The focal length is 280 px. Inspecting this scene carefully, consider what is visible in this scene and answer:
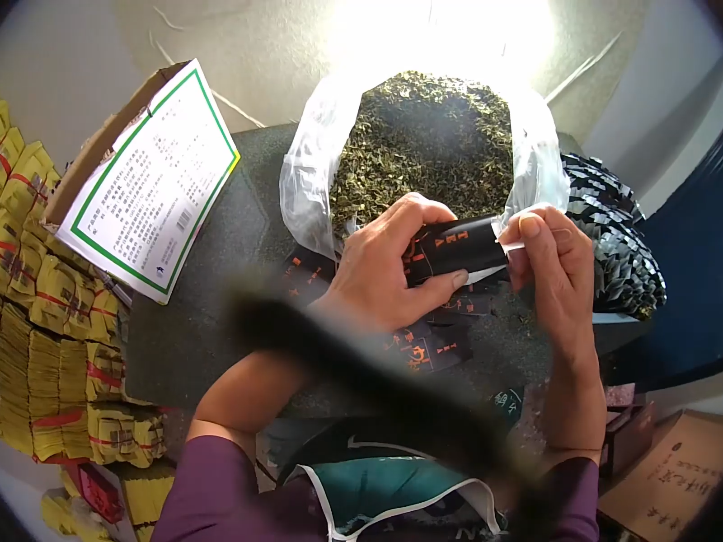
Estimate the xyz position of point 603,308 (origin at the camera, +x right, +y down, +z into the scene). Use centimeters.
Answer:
(33.1, 5.5, 26.8)

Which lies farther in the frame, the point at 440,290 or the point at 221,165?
the point at 221,165

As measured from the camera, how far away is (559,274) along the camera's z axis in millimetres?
157

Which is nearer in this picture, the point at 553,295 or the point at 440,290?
the point at 553,295

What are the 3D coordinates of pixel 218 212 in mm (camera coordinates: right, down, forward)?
(-273, -109, 471)

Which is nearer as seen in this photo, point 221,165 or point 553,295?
point 553,295

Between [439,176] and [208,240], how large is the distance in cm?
40.9

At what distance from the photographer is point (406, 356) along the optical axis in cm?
36.3

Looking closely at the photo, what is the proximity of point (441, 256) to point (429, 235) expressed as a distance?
0.020 metres

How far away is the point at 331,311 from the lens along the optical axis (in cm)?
22.7

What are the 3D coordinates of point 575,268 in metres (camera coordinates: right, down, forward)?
(0.151, 0.000, 0.152)

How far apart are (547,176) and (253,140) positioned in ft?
1.917

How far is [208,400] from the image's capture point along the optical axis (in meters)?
0.251

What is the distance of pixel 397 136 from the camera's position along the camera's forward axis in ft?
1.245

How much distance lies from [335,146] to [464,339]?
0.316 m

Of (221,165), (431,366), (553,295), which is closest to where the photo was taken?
(553,295)

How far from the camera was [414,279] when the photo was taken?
0.748 ft

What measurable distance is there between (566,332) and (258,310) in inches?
14.97

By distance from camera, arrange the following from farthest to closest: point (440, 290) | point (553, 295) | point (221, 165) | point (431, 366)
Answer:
point (221, 165), point (431, 366), point (440, 290), point (553, 295)

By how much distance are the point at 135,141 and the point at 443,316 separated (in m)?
0.499

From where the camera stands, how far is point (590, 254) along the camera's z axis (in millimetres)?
150

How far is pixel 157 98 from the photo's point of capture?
0.806 ft

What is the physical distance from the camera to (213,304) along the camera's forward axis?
0.396 meters
